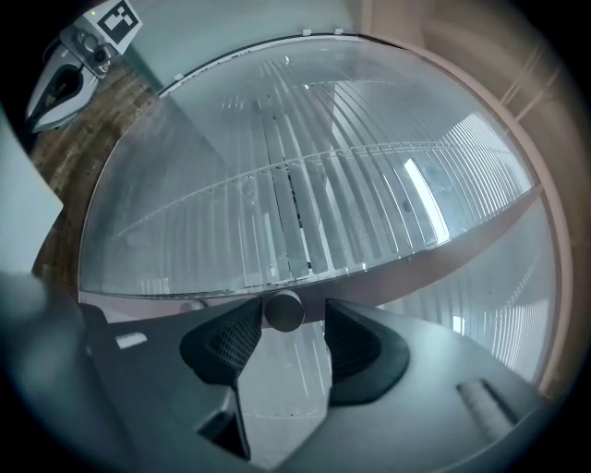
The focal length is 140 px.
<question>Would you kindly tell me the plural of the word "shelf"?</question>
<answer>The plural of "shelf" is "shelves".</answer>
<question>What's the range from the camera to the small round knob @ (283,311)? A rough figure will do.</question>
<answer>9 centimetres.</answer>
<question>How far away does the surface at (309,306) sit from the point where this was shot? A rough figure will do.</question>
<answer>10 centimetres.</answer>
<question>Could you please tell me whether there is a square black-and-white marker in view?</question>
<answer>Yes, there is a square black-and-white marker at the top left.</answer>
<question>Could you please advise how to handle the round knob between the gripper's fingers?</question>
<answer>Grip it firmly and pull gently.</answer>
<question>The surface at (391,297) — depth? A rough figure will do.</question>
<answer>10 centimetres.</answer>
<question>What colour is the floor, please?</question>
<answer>Brown</answer>
